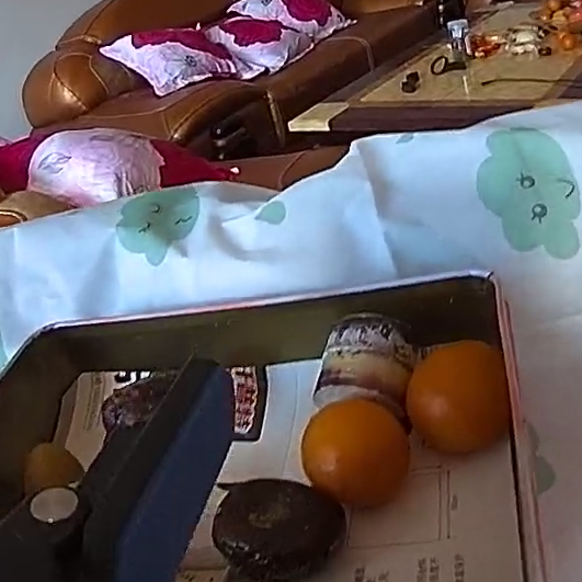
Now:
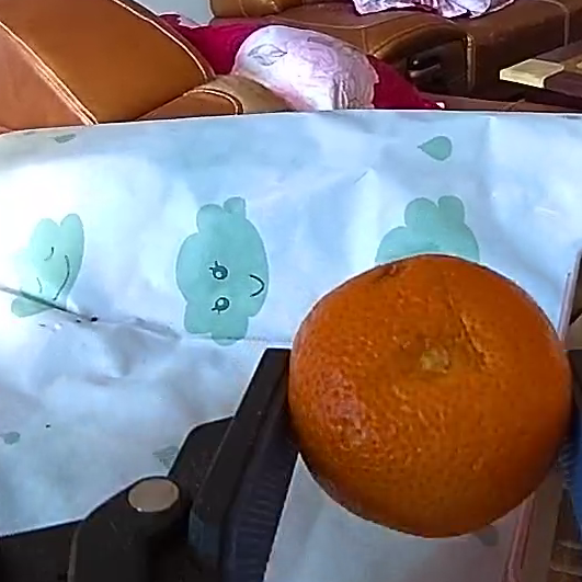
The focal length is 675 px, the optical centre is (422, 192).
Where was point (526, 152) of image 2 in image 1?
[34, 254]
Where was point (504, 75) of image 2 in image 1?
[293, 126]
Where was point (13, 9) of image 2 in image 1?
out of view
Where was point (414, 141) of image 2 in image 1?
out of view
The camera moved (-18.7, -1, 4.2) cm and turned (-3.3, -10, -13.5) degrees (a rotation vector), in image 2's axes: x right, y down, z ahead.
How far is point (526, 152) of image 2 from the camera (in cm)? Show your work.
Same point in image 1: (34, 254)
Lens distortion: too large to triangulate
Depth ≈ 28.8 cm
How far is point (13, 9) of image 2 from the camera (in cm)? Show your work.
Same point in image 1: out of view, so can't triangulate
Depth ≈ 109.1 cm
